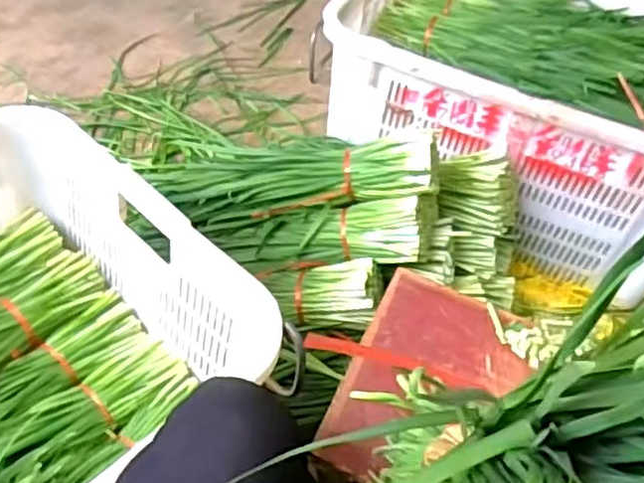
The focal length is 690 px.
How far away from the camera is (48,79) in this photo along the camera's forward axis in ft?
4.29

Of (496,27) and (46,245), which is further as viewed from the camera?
(496,27)

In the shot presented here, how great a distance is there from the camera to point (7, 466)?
645 millimetres

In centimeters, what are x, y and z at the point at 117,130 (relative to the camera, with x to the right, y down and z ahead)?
(-37.3, -20.2, 124.0)

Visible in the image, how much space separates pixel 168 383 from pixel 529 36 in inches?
30.06

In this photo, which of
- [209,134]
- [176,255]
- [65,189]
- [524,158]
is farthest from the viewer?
[209,134]

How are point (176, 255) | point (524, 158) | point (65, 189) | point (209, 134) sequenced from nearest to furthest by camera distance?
point (176, 255), point (65, 189), point (524, 158), point (209, 134)

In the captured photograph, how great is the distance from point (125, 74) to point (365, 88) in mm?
560

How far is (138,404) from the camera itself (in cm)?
75.4

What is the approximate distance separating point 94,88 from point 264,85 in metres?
0.33

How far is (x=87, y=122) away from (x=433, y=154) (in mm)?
669

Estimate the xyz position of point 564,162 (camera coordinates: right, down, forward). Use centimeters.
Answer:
(33.7, -11.0, 98.2)

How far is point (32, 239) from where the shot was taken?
82.6cm

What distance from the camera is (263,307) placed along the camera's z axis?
647 millimetres

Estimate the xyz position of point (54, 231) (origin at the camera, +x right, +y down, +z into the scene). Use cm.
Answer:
(-33.3, -1.3, 84.0)

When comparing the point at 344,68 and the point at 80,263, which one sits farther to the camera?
the point at 344,68

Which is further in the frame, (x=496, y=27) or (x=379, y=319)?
(x=496, y=27)

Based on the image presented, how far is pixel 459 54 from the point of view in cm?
111.6

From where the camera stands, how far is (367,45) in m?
0.99

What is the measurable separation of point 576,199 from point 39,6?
3.769 ft

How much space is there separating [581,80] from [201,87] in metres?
0.70

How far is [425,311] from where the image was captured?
740 millimetres

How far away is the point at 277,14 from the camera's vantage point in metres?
1.53
